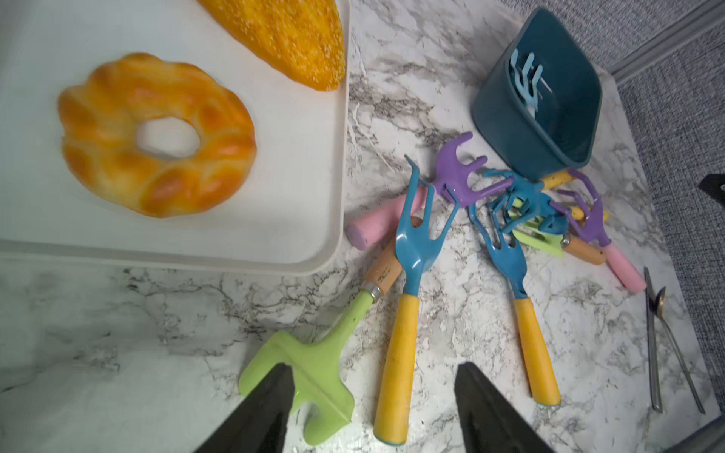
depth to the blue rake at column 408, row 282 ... 21.2 centimetres
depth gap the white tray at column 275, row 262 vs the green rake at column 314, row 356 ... 2.6 centimetres
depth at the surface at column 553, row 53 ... 40.5 centimetres
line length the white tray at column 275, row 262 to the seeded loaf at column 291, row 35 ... 17.1 centimetres
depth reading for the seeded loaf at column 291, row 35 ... 20.4 centimetres
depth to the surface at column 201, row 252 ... 17.2 centimetres
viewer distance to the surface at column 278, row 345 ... 16.0 centimetres
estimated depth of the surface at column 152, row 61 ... 16.4 centimetres
